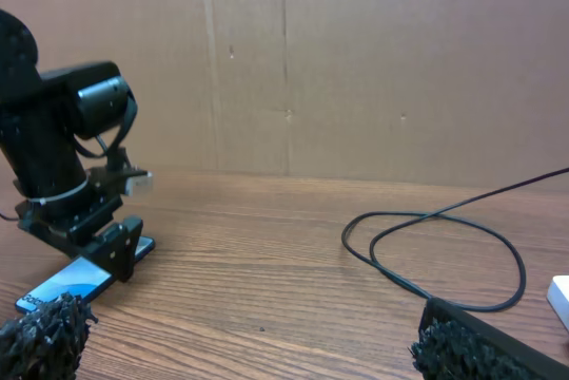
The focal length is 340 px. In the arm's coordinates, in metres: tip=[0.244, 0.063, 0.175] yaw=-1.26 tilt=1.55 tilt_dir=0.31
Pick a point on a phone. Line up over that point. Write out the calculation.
Phone: pixel (82, 280)
Where the gripper would land: below the image
Offset right in the image: about -0.216 m
Offset up in the image: about 0.240 m
Image right, in the arm's axes = (cos(yaw), sin(yaw)) = (cos(-1.26), sin(-1.26)) = (0.306, -0.952)
Image up, in the arm's axes = (-sin(yaw), cos(yaw)) = (0.952, 0.306)
Move = offset right * image right + offset up * image up = -0.216 * (0.306, -0.952) + 0.240 * (0.952, 0.306) = (0.162, 0.279) m
Goal = tip + move = (0.244, 0.063) + (0.162, 0.279) = (0.406, 0.342) m
Length of the move = sqrt(0.162^2 + 0.279^2) = 0.323 m
Already lined up (within 0.02 m)? 0.323 >= 0.02, so no
